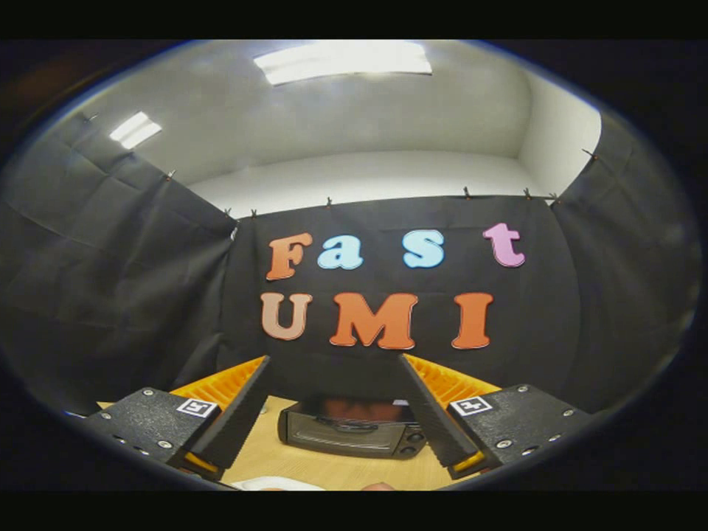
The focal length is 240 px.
- So is pixel (343,227) further from the camera than 90 centimeters, would you say?
- Yes.
- Where along the depth axis is pixel (304,230), counting from the camera? Report lengths in cm.
- 131 centimeters.
- Of the two, pixel (527,180) and pixel (389,388), which one is farther back?
- Pixel (527,180).
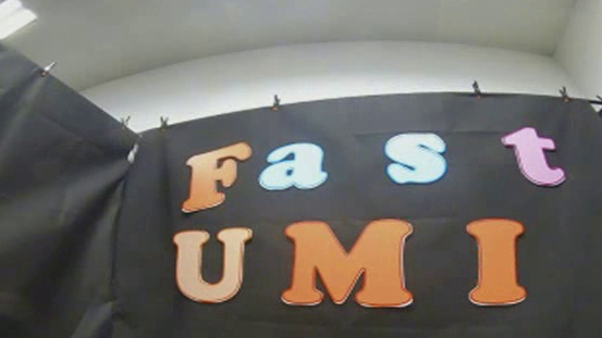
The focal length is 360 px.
- So is pixel (543,69) further from the camera than 100 centimeters, would you say?
- Yes.
- Where along the depth axis is pixel (195,182), counting from the camera? Report lengths in cm.
- 130 centimeters.
- Of the two, pixel (226,97) and pixel (387,335), which one is farther back?
- Pixel (226,97).
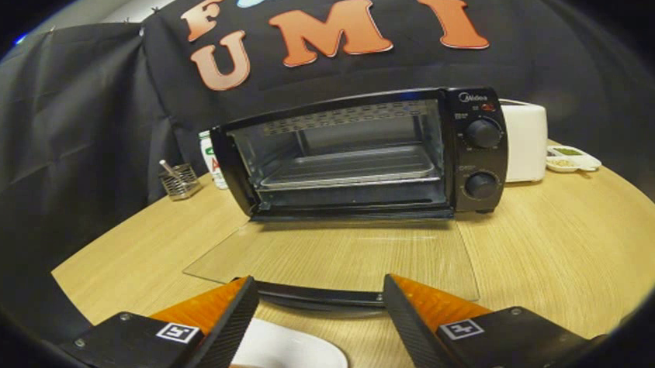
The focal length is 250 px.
- So is pixel (147,242) further from the camera than 66 centimeters, would you say?
- No.
- Where along the depth axis is the white square plate at (306,362), counting from the camera? Report lengths in cm.
- 14 centimeters.
- Of the two, pixel (116,156) and pixel (334,358), which one is farther back?
- Pixel (116,156).
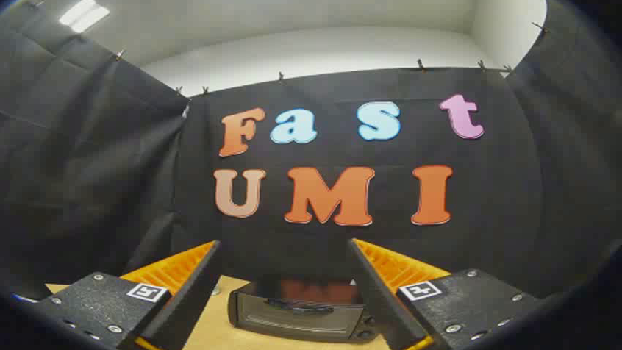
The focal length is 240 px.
- So is pixel (449,239) further from the camera than 50 centimeters, would you say?
- Yes.
- Where along the depth axis is pixel (168,26), counting from the camera? Report lengths in cm.
- 201 centimeters.
- Of the two, pixel (117,158) and pixel (202,59), which one is farther back?
- Pixel (202,59).
